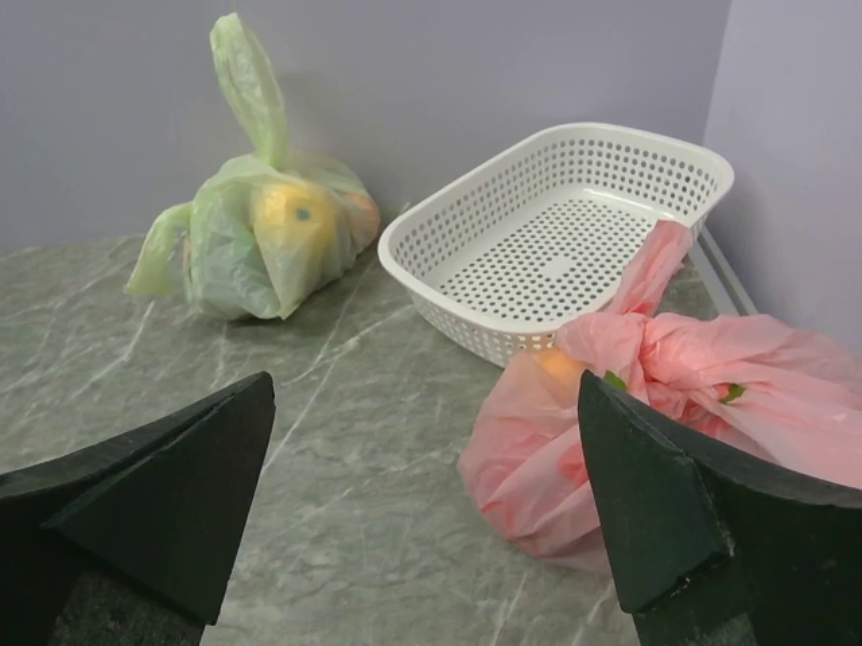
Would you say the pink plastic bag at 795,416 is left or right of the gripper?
right

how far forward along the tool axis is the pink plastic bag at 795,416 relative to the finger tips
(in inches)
1.3

